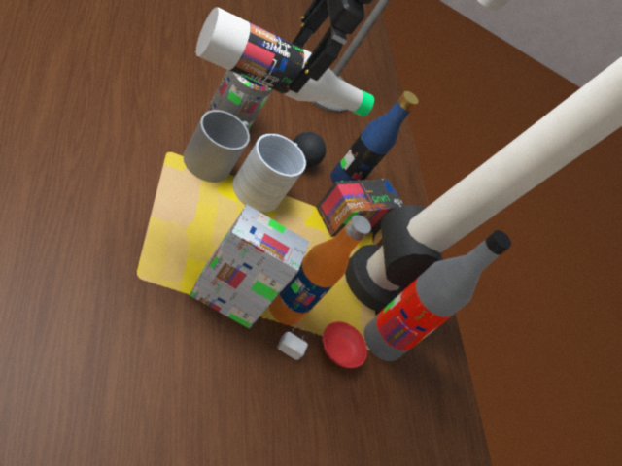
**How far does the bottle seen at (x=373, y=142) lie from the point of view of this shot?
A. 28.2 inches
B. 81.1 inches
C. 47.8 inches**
C. 47.8 inches

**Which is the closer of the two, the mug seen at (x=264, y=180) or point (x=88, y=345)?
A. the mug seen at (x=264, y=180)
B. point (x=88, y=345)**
B. point (x=88, y=345)

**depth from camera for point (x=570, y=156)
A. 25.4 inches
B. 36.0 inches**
B. 36.0 inches

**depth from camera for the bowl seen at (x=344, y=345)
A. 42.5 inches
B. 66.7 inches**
A. 42.5 inches

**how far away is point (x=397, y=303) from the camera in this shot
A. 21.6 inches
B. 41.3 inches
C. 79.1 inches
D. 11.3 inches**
B. 41.3 inches

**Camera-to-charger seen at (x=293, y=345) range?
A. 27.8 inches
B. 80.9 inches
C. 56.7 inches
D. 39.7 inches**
D. 39.7 inches

